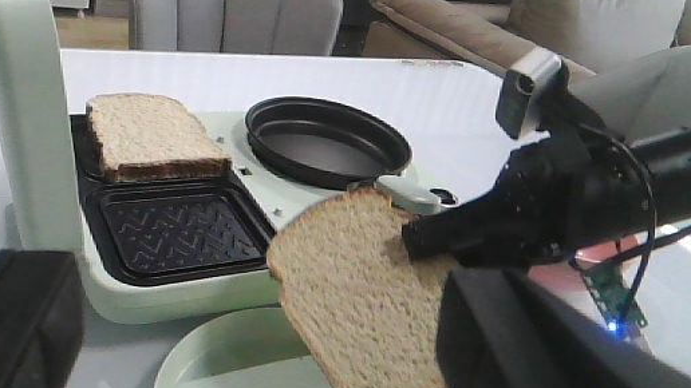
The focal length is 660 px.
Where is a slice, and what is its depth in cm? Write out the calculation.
Position in the image: (360, 304)
Opposite edges: (305, 341), (453, 259)
Apparent size = sqrt((453 - 305)**2 + (341 - 259)**2) = 169 px
True size ~ 10.1 cm
Distance from the camera = focal length * true size / apparent size = 660 * 10.1 / 169 = 39.4 cm
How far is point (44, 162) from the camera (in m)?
0.337
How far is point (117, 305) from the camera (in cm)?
41.5
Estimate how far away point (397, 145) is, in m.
0.658
